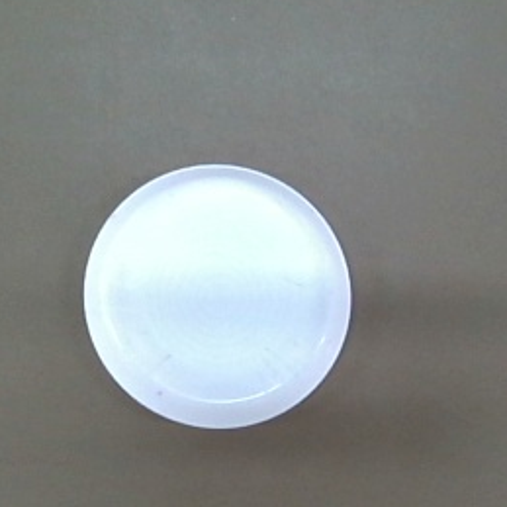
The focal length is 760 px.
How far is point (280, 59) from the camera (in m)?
0.511
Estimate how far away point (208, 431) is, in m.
0.560
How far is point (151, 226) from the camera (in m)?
0.531
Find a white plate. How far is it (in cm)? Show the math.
Position in the image: (216, 278)
Edge pixels: (85, 296), (349, 296)
Size in pixels = 349 − 85 = 264 px
Actual size ≈ 18.4 cm
Distance = focal length × actual size / size in pixels = 760 × 18.4 / 264 = 53.0 cm
